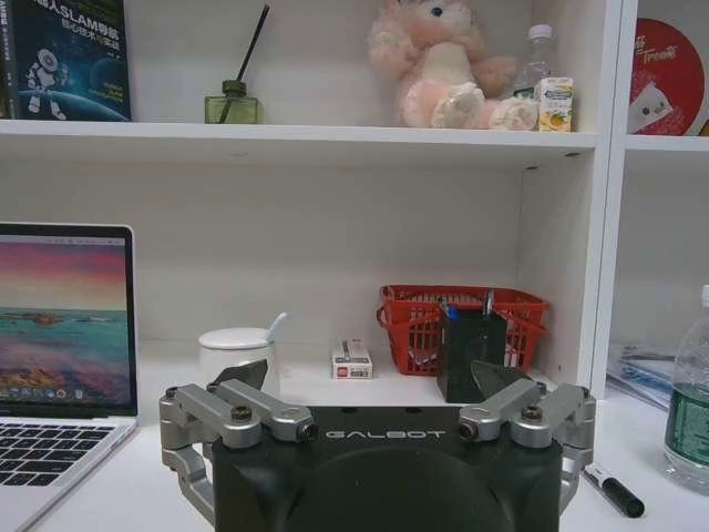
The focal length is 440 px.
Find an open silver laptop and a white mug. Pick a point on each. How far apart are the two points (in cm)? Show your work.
Open silver laptop: pixel (61, 331), depth ~ 44.5 cm
White mug: pixel (238, 348), depth ~ 44.3 cm
Gap in the image plane ~ 18.5 cm
Depth gap = 44.5 - 44.3 = 0.2 cm
Total distance = sqrt(gap in the image plane**2 + depth gap**2) = sqrt(18.5**2 + 0.2**2) = 18.5 cm
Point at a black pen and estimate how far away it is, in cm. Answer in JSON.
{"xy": [612, 490], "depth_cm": 34.9}
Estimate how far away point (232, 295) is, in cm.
79.9
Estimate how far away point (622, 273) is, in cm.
78.1
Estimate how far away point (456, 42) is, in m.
0.641
